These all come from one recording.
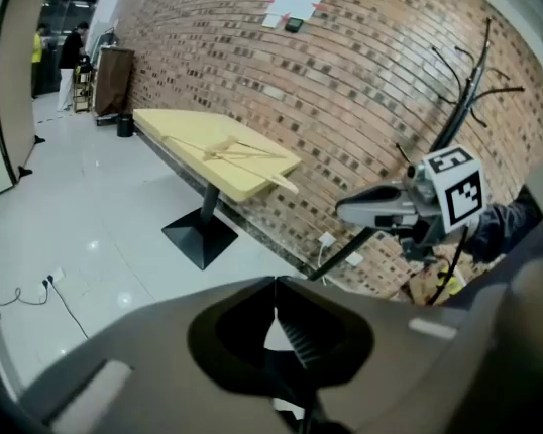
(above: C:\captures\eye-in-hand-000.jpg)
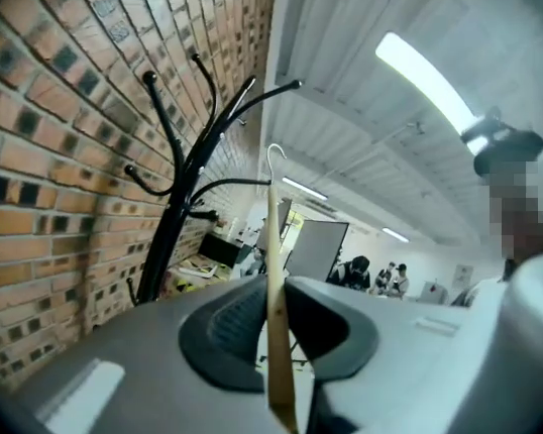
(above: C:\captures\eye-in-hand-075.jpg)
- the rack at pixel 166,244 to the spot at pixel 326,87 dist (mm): 1897
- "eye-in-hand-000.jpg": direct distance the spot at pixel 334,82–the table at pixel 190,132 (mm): 685
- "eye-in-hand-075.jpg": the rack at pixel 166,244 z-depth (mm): 275
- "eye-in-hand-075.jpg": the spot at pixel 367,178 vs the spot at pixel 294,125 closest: spot at pixel 294,125
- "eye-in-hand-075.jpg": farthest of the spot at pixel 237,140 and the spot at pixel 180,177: spot at pixel 237,140
